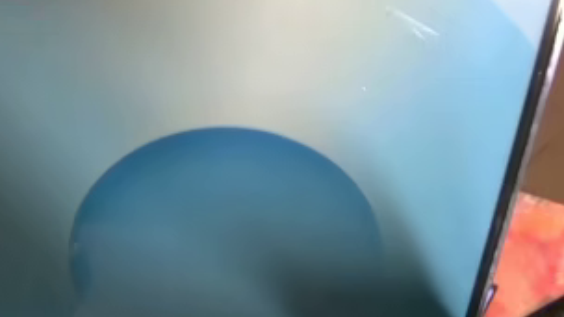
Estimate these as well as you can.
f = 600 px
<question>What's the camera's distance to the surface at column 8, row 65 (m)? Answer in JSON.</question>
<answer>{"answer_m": 0.064}</answer>
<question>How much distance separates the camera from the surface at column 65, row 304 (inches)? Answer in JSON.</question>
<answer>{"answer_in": 3.0}</answer>
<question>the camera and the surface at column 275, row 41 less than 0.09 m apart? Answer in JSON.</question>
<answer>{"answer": true}</answer>
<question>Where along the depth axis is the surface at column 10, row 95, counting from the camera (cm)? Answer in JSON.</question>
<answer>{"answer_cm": 6.5}</answer>
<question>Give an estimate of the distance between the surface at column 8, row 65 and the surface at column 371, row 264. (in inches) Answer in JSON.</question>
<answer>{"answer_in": 2.0}</answer>
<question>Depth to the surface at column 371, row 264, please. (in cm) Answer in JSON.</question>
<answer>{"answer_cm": 7.8}</answer>
